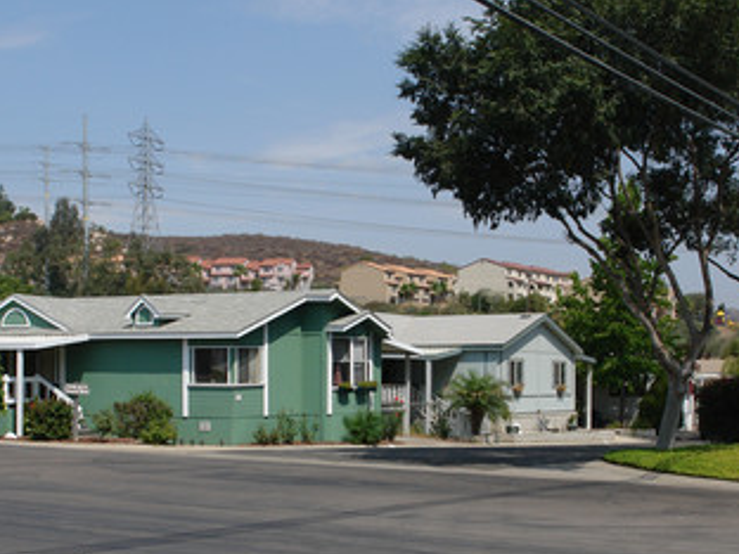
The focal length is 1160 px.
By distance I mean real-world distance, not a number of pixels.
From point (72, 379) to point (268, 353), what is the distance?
679 centimetres

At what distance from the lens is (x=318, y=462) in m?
28.3

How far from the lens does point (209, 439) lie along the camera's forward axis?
119ft

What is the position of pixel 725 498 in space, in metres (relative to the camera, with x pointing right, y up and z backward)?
(6.46, -4.01, -20.82)

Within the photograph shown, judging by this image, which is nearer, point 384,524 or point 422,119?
point 384,524

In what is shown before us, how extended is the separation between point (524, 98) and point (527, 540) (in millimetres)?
12993

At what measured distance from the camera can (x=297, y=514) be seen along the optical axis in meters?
17.6

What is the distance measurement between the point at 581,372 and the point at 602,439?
10.6 metres

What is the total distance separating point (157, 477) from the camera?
23.5 m

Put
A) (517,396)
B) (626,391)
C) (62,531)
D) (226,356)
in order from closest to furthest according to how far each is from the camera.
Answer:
(62,531) → (226,356) → (517,396) → (626,391)

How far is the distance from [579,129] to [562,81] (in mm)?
1891

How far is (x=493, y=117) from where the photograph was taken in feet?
86.6

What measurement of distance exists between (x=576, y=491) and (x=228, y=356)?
17033 millimetres

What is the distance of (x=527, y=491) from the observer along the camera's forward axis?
22.0 metres

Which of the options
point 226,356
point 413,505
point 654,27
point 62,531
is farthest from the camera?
point 226,356

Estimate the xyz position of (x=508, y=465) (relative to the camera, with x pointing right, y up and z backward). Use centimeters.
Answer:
(340, -462, -2827)

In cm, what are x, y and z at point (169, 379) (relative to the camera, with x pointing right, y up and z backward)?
(-636, -328, -3674)

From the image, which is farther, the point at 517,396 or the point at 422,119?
the point at 517,396

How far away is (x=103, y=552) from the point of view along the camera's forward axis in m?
13.9

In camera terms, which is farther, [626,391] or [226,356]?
[626,391]

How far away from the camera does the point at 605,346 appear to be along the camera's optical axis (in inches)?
2227

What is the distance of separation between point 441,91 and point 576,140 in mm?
3693

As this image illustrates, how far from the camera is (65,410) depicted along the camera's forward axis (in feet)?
117
